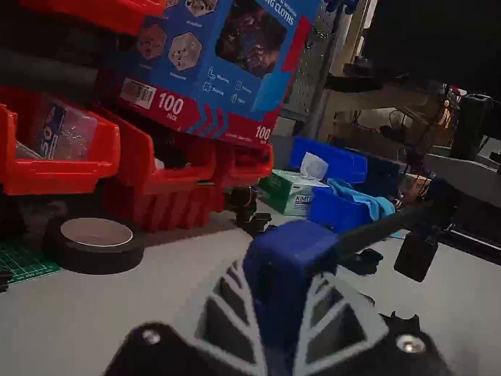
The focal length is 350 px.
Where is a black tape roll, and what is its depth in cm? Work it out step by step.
Pixel: (89, 246)
Edges: (43, 239), (143, 251)
Size in the image = √((143 − 43)² + (251 − 239)²) = 101 px
Real size ≈ 10.5 cm
Distance = focal length × real size ÷ size in the image = 350 × 10.5 ÷ 101 = 36.4 cm
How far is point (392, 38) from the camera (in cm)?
75.4
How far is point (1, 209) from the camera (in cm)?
40.0
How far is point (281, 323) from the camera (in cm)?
11.3
